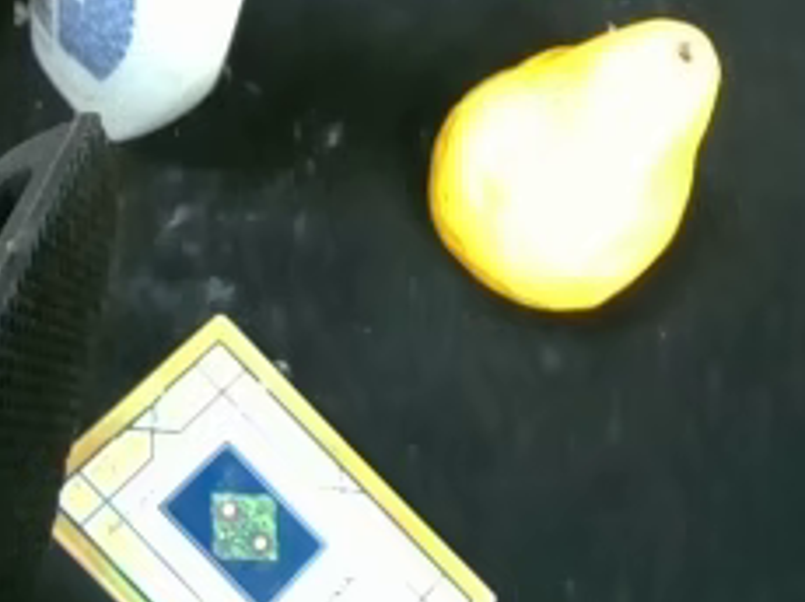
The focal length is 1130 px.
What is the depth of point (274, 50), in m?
0.33
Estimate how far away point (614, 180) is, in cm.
28.0
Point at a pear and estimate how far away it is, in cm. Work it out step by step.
Position in the image: (568, 145)
Edge pixels: (526, 301), (599, 35)
Apparent size = √((599 - 526)² + (301 - 35)²) = 276 px
Real size ≈ 7.2 cm
Distance from the camera = focal length × real size / apparent size = 1130 × 7.2 / 276 = 29.5 cm
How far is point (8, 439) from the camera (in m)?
0.09
